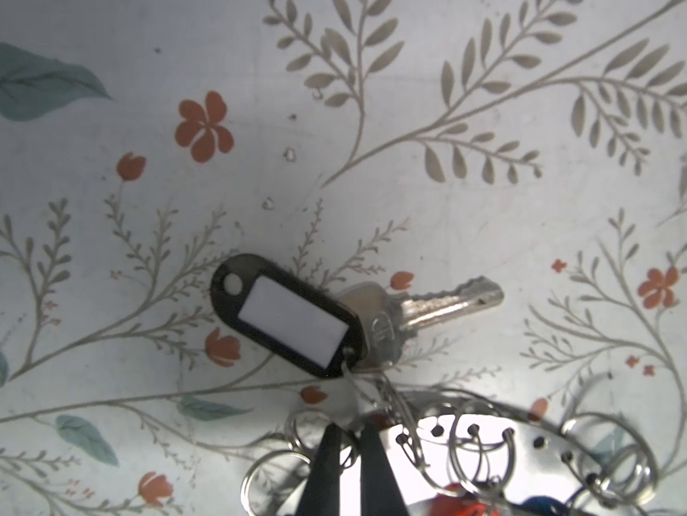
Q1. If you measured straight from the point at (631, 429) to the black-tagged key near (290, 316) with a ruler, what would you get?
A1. 11.9 cm

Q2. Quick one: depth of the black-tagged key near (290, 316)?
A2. About 9.5 cm.

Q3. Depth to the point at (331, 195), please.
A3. Maybe 9.1 cm.

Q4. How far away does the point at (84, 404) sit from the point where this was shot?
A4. Maybe 10.1 cm.

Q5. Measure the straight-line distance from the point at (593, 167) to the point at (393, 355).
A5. It comes to 7.8 cm.

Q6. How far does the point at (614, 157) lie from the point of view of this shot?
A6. Estimated at 8.9 cm.

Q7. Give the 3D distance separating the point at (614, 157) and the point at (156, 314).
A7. Just about 14.2 cm.

